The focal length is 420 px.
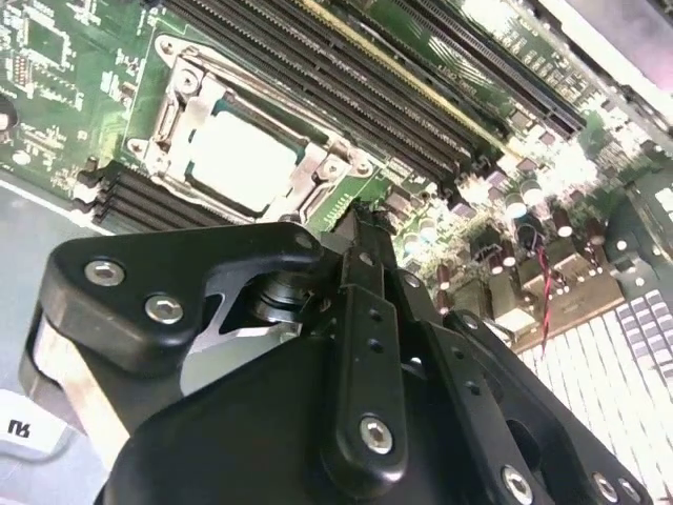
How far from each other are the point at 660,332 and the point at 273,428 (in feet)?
0.540

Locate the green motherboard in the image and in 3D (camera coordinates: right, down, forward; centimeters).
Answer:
(63,63), at (-11.5, -7.9, 17.5)

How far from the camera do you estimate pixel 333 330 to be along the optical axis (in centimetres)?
8.9

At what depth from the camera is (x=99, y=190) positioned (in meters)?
0.207

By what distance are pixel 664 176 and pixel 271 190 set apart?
16.5 cm

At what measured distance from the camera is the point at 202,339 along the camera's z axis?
0.090 metres

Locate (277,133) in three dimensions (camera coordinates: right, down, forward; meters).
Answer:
(-0.025, -0.050, 0.179)

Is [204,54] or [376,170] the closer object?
[204,54]

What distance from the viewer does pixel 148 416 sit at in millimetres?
63

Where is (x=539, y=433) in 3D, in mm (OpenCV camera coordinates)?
(45, 40, 90)

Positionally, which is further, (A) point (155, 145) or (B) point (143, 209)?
(B) point (143, 209)

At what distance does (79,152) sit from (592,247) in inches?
9.96

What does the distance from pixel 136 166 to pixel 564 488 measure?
21.3 centimetres

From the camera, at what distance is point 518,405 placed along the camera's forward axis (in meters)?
0.095

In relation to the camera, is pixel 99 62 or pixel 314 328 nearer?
pixel 314 328

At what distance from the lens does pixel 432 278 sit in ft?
0.768

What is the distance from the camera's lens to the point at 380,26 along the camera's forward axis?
0.484 feet

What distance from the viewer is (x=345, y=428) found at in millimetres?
61
